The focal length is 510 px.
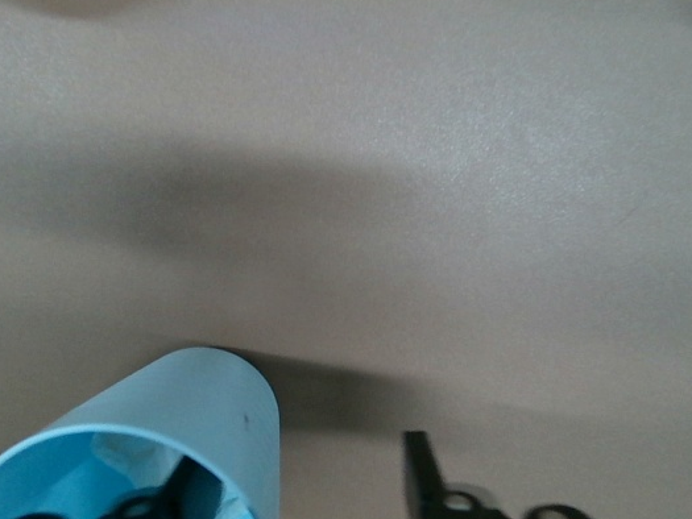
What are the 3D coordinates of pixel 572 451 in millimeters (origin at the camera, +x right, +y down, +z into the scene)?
(88, 75, 196)

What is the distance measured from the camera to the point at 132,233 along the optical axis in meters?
0.18

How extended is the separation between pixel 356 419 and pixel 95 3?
0.573 feet

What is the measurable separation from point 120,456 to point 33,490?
4.0cm

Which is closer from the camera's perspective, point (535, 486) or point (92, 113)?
point (92, 113)

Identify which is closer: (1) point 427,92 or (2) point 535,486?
(1) point 427,92

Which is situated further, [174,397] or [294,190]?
[294,190]

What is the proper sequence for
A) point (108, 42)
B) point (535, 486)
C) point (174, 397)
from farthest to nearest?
point (535, 486) → point (108, 42) → point (174, 397)

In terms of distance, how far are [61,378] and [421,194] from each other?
15.4cm

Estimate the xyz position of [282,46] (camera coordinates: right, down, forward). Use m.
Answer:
(-0.021, -0.072, 0.173)

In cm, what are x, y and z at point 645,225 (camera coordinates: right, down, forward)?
(10.7, -1.2, 18.1)

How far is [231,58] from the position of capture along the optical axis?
174mm

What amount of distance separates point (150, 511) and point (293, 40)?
0.15 m

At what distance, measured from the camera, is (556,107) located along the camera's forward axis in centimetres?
17.5

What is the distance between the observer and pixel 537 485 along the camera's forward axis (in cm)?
19.9

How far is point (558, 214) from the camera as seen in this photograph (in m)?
0.18

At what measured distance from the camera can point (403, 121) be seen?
6.96 inches

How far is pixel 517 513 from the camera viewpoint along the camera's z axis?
20.1 cm

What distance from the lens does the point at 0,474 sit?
0.12 m

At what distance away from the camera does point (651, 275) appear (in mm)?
184

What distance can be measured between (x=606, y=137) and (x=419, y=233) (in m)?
0.07

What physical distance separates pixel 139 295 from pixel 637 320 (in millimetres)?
185

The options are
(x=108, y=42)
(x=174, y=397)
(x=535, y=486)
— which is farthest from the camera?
(x=535, y=486)
